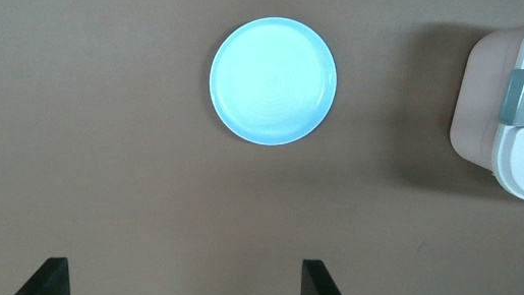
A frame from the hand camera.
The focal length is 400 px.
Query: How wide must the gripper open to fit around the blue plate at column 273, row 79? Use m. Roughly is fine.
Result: about 0.18 meters
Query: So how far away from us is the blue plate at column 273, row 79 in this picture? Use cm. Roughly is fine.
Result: about 59 centimeters
